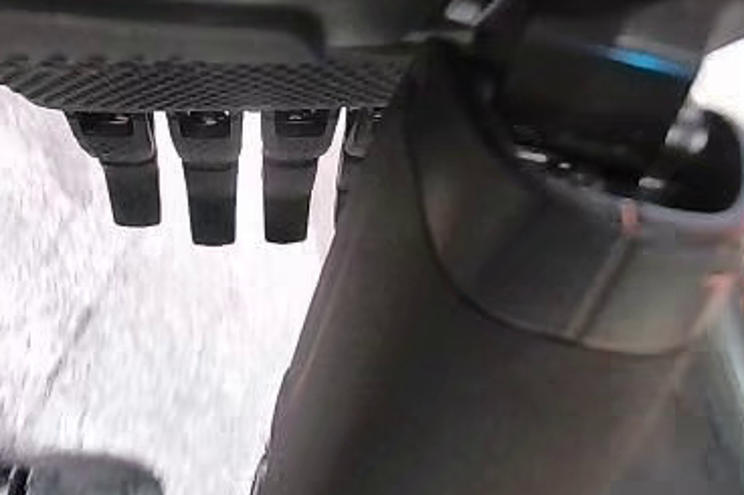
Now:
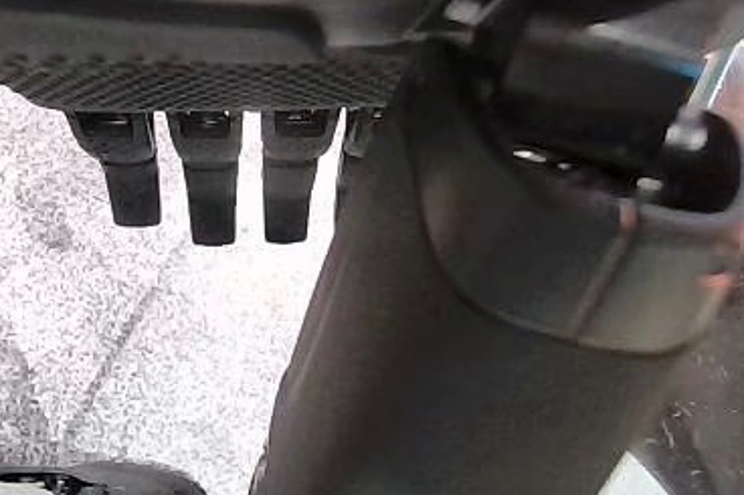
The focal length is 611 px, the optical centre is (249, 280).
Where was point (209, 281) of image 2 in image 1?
[167, 272]
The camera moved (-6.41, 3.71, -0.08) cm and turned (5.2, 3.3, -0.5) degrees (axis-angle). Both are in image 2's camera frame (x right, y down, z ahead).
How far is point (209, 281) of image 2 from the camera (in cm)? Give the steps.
In image 1: (167, 272)
Lens distortion: small
With the camera's turn undone = (167, 272) rotated by (-5.2, -3.3, 0.5) degrees = (130, 327)
Disparity in x = 130 − 209 = -79 px
Pixels from centre = 130 − 249 = -119 px
Depth = (focal length × move right − pixels from centre × move ahead) ÷ disparity = (611 × (-6.41) − (-119) × (-0.08)) ÷ (-79) = (-3916.51 − 9.52) ÷ (-79) = -3926.03 ÷ (-79) = 49.7 cm
